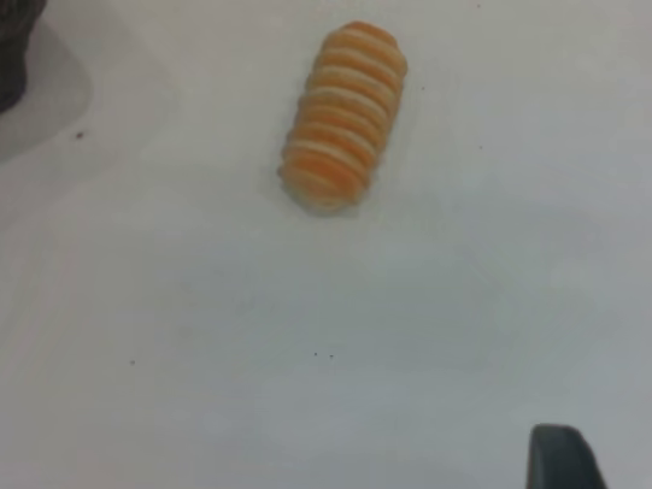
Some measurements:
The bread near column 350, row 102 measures 0.061m across.
